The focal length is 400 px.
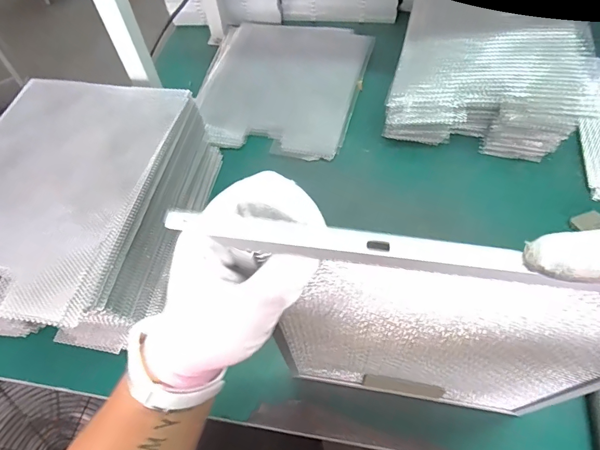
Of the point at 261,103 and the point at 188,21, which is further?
the point at 188,21

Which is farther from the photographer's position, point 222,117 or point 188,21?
point 188,21

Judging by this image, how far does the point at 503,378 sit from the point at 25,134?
0.633 metres

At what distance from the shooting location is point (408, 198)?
2.156 feet

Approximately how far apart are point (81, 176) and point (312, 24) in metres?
0.631

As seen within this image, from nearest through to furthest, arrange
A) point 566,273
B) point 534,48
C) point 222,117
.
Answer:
point 566,273
point 534,48
point 222,117

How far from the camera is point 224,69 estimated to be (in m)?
0.808

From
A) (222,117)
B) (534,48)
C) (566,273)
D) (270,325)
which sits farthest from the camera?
(222,117)

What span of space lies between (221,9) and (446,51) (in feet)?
1.606

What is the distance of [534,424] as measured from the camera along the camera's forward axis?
1.432ft

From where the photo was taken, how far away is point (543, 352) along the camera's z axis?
29.7cm

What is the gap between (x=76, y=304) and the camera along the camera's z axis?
1.288 feet

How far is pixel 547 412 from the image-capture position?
442 millimetres

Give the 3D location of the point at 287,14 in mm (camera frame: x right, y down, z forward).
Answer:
(-28, -470, 893)

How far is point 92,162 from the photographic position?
0.532 metres

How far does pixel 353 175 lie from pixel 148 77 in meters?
0.354

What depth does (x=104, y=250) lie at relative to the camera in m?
0.425

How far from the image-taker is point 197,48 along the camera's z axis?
88.9 cm

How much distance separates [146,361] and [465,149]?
0.599 metres

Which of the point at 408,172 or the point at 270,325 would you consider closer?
the point at 270,325

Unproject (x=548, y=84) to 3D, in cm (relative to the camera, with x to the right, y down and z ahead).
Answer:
(33.9, -19.2, 54.4)

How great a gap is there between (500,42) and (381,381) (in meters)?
0.541

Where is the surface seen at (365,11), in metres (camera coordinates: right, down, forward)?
(0.140, -0.460, 0.859)
